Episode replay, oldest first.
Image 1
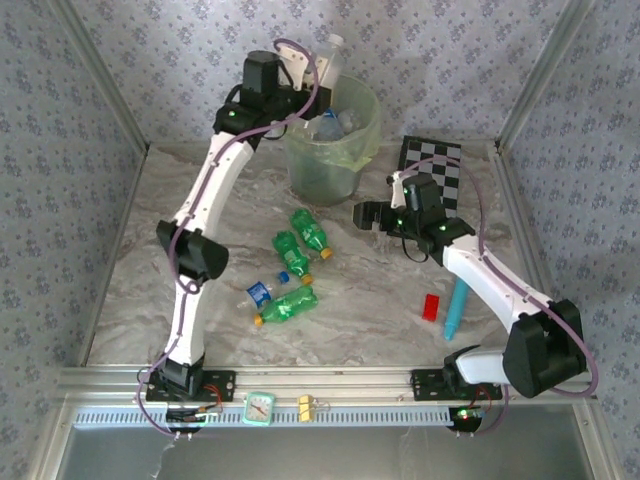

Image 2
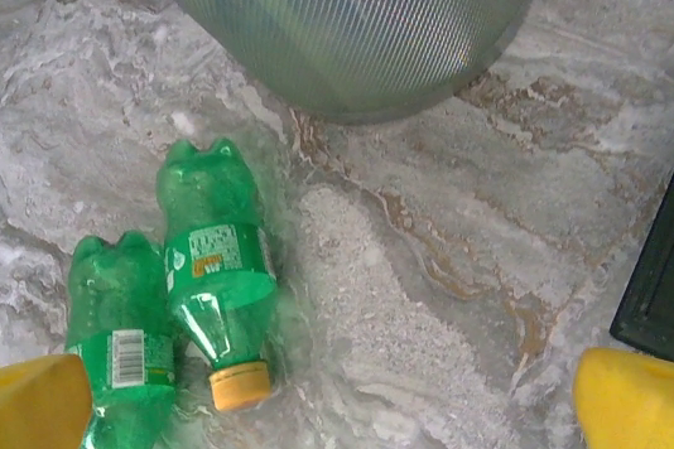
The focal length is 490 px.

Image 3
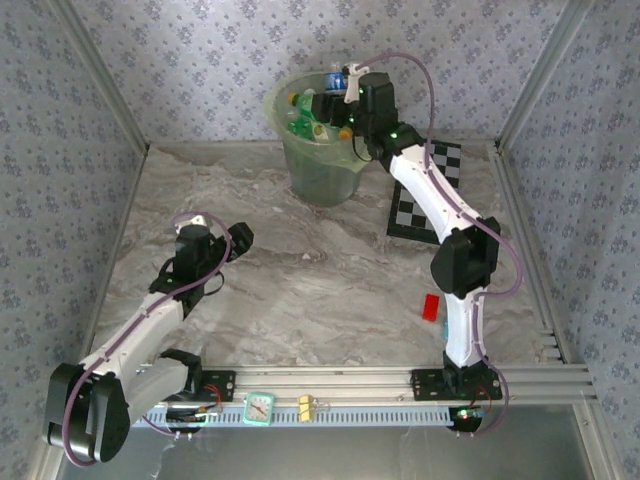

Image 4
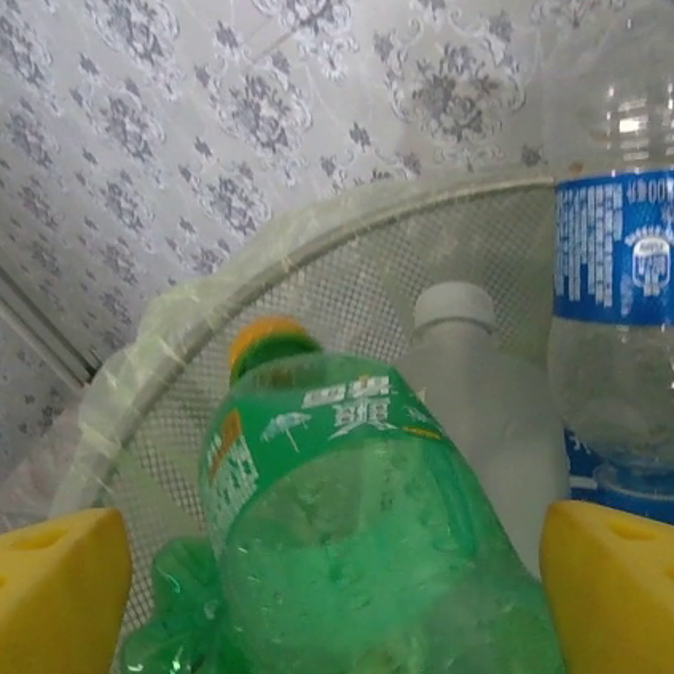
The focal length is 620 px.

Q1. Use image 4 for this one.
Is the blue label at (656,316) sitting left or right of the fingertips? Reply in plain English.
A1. From what I can see, right.

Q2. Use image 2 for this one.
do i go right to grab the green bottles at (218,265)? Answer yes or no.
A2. No.

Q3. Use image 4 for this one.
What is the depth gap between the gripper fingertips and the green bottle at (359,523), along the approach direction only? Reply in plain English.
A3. About 18 millimeters.

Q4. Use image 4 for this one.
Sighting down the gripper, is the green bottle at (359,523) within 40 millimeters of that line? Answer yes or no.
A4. Yes.

